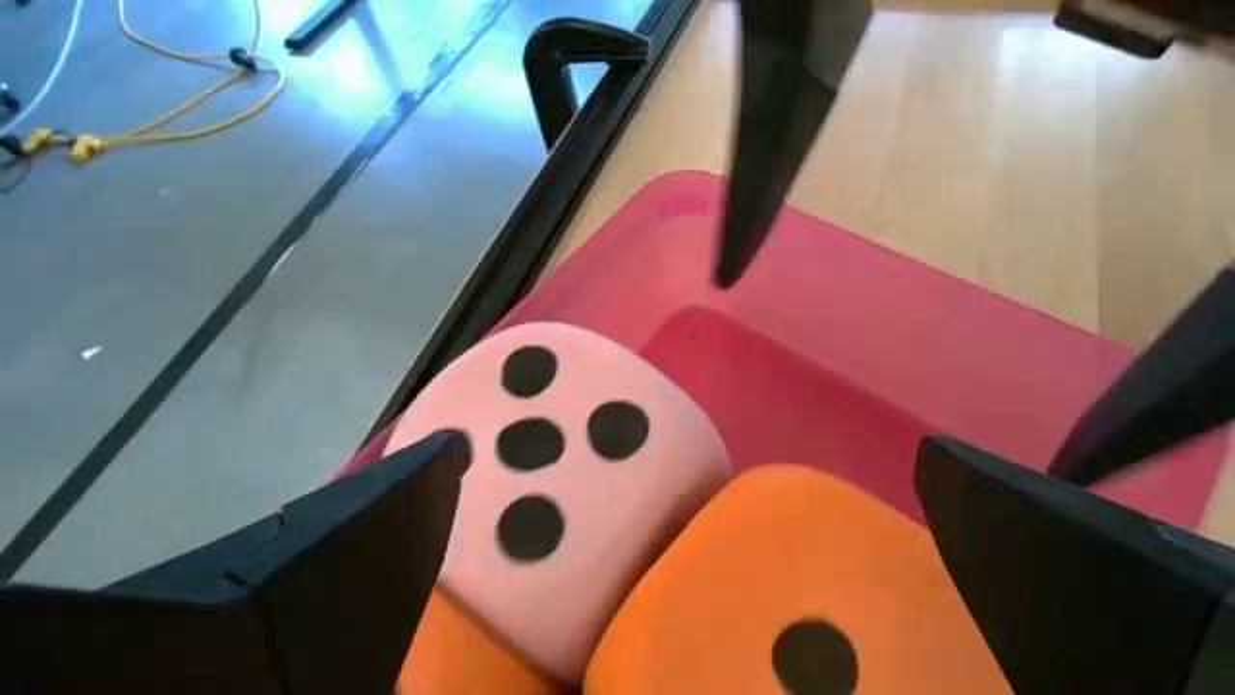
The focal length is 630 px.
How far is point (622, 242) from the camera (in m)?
0.300
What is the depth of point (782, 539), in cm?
13.3
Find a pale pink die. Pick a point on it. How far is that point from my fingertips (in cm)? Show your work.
Where the fingertips would meet: pixel (681, 464), depth ≈ 11.0 cm
Pale pink die: pixel (547, 369), depth ≈ 16.6 cm
Ahead = object depth - fingertip depth = 16.6 - 11.0 = 5.6 cm
Right of the fingertips ≈ -3.0 cm
Down from the fingertips ≈ -1.5 cm
Total distance = √(ahead² + right² + down²) = √(5.6² + (-3.0)² + (-1.5)²) = 6.5 cm
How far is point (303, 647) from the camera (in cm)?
6.6
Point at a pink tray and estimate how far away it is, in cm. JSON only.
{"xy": [855, 354], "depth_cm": 26.7}
